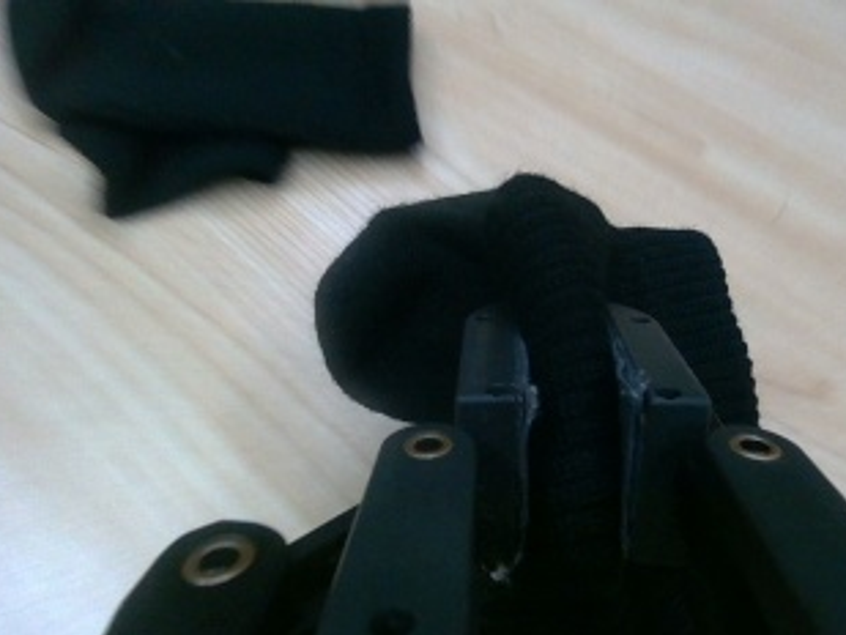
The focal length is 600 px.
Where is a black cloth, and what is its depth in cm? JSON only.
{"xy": [182, 86], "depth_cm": 17.7}
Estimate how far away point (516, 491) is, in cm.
7.8
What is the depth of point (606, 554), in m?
0.080
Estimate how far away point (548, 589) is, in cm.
7.9
